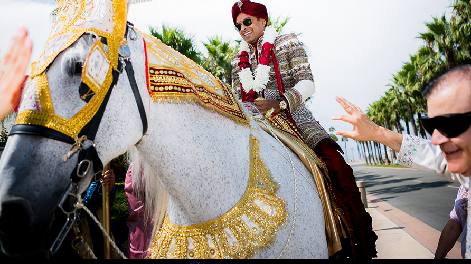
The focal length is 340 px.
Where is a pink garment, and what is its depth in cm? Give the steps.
Location: (135, 221)
Endpoints: (129, 165), (140, 258)
Apparent span = √((140 - 129)² + (258 - 165)²) = 94 px
Physical span ≈ 47.3 cm
Distance from the camera = focal length × physical span / apparent span = 340 × 47.3 / 94 = 171.1 cm
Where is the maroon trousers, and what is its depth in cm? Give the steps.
Location: (348, 197)
Endpoints: (325, 138), (371, 256)
Apparent span = √((371 - 325)² + (256 - 138)²) = 127 px
Physical span ≈ 55.3 cm
Distance from the camera = focal length × physical span / apparent span = 340 × 55.3 / 127 = 148.0 cm
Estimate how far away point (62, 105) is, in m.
0.851
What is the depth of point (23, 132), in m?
0.807
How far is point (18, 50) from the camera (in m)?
0.971
